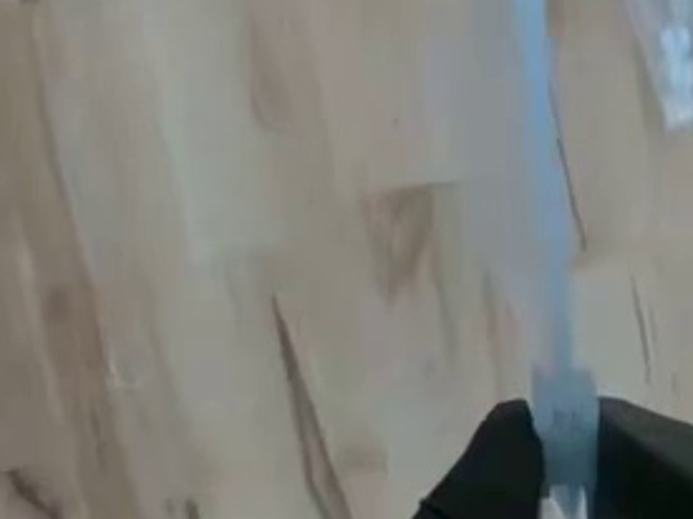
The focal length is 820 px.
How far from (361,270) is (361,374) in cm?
3.0

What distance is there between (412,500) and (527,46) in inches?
5.36

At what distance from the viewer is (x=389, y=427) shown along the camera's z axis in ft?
0.783

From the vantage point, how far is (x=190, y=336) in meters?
0.241

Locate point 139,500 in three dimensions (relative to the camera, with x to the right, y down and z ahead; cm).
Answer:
(-5.9, 7.0, 24.5)

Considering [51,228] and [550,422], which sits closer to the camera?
[550,422]

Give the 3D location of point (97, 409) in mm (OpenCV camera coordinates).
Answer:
(-70, 43, 244)

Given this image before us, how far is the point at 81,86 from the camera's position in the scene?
238mm

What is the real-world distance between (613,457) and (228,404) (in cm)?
17.1

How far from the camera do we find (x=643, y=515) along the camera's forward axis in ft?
0.242

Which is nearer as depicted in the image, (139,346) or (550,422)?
(550,422)

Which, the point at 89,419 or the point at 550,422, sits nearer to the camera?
the point at 550,422

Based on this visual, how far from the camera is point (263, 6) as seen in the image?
0.765 ft

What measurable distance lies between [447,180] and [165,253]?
82 mm

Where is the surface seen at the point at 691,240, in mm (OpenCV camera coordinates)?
(101, -6, 229)

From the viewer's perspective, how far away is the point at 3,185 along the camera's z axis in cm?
24.2

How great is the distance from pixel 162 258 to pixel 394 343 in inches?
2.74

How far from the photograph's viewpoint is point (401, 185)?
0.234 m

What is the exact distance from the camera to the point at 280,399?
0.240 meters

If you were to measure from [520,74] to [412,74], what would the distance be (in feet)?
0.101

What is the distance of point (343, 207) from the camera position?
235 mm
